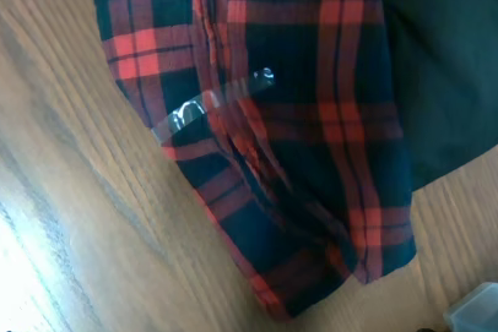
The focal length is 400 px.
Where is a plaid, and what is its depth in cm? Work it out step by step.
Position in the image: (290, 156)
Edge pixels: (171, 157), (396, 120)
Span in the image = √((396 − 171)² + (157 − 120)²) = 228 px
Physical span ≈ 16.4 cm
Depth = focal length × physical span ÷ span in the image = 400 × 16.4 ÷ 228 = 28.8 cm
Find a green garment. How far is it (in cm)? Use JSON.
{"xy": [492, 63], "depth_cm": 30.8}
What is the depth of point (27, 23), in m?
0.270
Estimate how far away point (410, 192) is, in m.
0.299
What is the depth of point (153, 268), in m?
0.305
